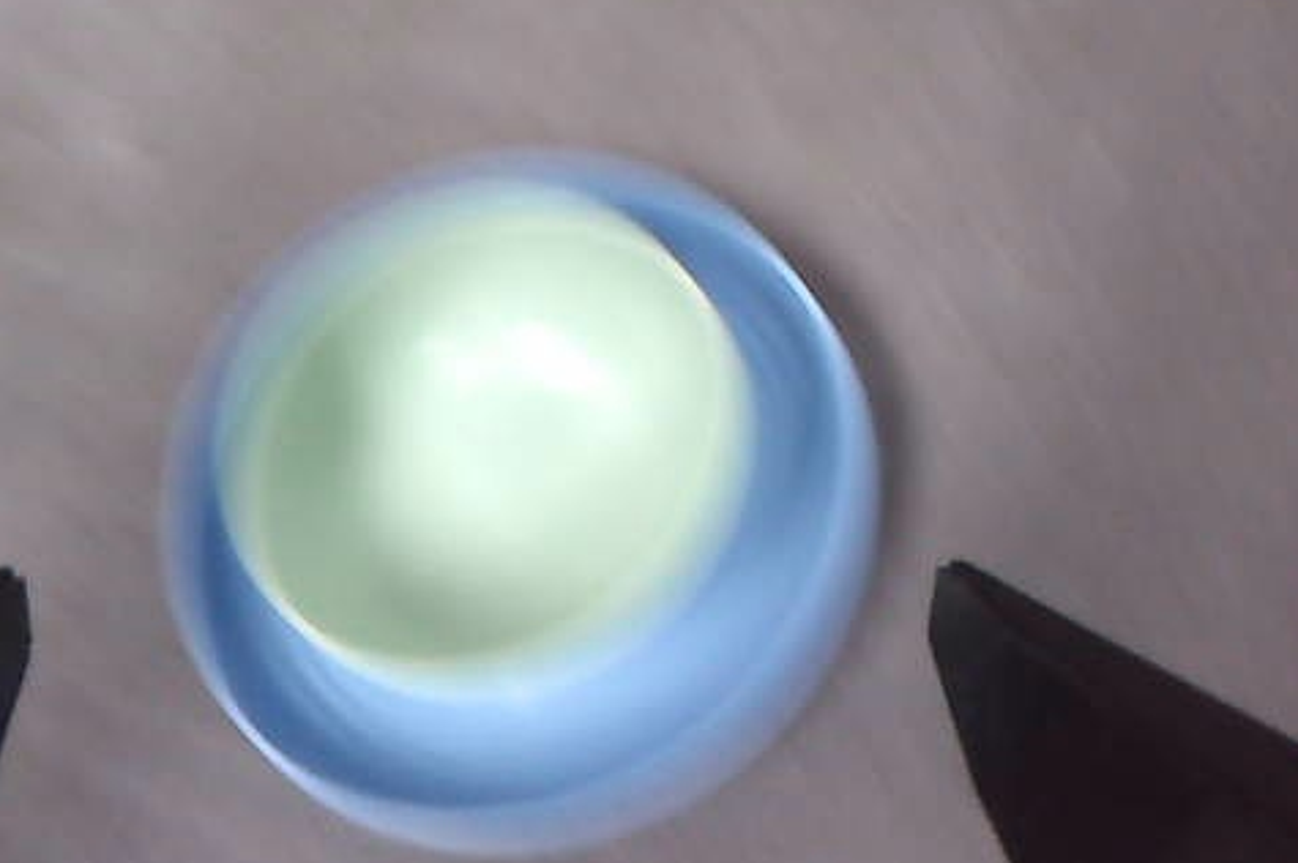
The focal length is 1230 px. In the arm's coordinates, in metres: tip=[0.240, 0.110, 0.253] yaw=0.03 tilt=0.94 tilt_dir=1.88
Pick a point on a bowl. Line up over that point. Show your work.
Bowl: at (495, 430)
Where the gripper would land: (796, 855)
Error right in the image ≈ -0.074 m
Error up in the image ≈ 0.120 m
Image right, in the arm's axes = (cos(yaw), sin(yaw)) = (cos(0.03), sin(0.03)) = (1.000, 0.030)
Image up, in the arm's axes = (-sin(yaw), cos(yaw)) = (-0.030, 1.000)
Move = error right * image right + error up * image up = -0.074 * (1.000, 0.030) + 0.120 * (-0.030, 1.000) = (-0.078, 0.118) m
Goal = tip + move = (0.240, 0.110) + (-0.078, 0.118) = (0.162, 0.228) m
Length of the move = sqrt((-0.078)^2 + 0.118^2) = 0.141 m
Lined up to begin with (within 0.02 m)? 0.141 >= 0.02, so no
